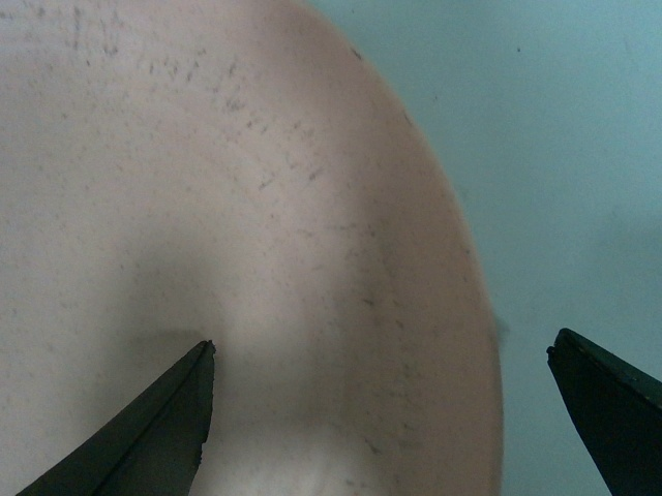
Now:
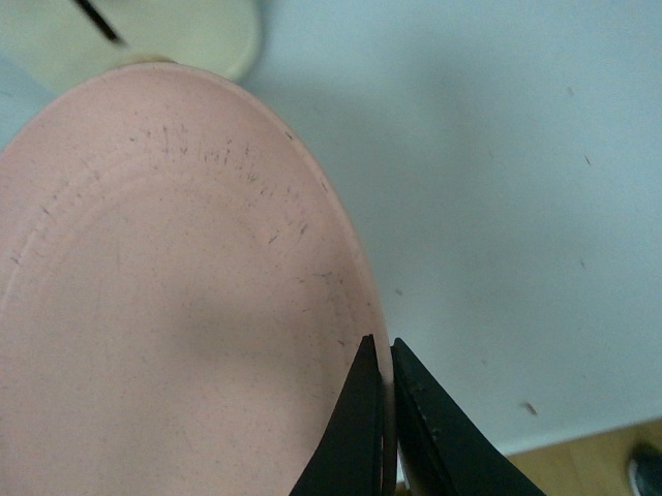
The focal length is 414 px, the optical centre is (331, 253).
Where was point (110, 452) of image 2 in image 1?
out of view
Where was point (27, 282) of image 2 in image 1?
out of view
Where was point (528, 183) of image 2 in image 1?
out of view
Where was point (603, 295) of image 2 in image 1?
out of view
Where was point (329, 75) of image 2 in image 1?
out of view
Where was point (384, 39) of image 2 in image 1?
out of view
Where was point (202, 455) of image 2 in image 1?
out of view
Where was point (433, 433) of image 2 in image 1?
on the gripper
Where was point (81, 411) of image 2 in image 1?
out of view
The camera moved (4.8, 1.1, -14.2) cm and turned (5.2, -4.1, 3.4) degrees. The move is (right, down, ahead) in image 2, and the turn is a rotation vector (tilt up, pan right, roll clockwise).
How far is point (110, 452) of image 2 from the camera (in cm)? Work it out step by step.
In image 1: out of view, so can't triangulate
Depth by eye ≈ 15.3 cm
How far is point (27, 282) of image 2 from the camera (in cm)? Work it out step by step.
In image 1: out of view, so can't triangulate
Depth by eye ≈ 18.2 cm
